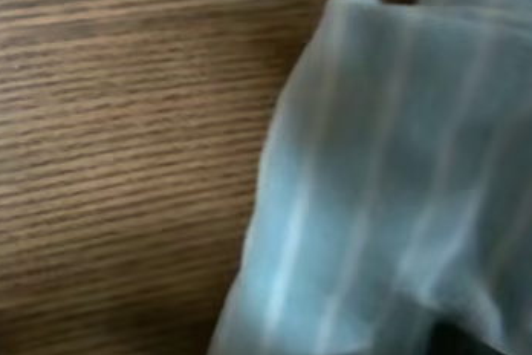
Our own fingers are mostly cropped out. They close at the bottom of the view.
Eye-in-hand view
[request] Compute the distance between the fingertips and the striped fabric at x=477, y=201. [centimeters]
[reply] ~6.2 centimetres
